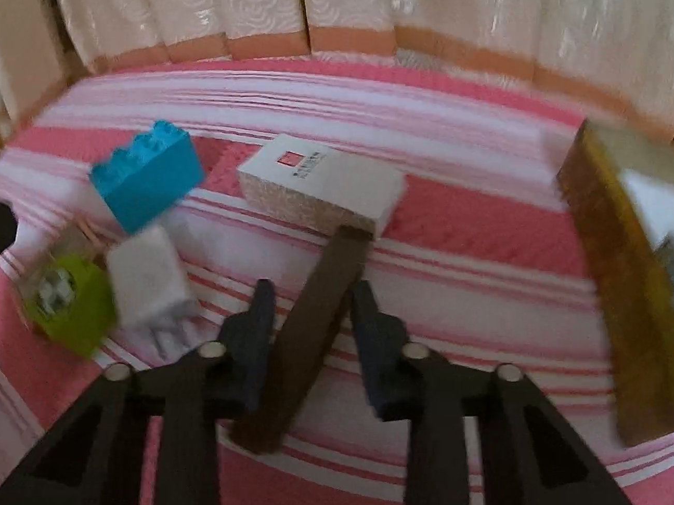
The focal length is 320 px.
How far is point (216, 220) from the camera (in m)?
0.178
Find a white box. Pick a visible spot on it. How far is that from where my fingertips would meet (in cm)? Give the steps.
Where the fingertips would meet: at (313, 295), depth ≈ 12.9 cm
White box: at (313, 185), depth ≈ 15.3 cm
Ahead = object depth − fingertip depth = 15.3 − 12.9 = 2.4 cm
Right of the fingertips ≈ 0.0 cm
Down from the fingertips ≈ -4.7 cm
Total distance = √(ahead² + right² + down²) = √(2.4² + 0.0² + (-4.7)²) = 5.3 cm
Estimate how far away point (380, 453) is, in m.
0.093
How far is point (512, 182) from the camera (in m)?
0.185
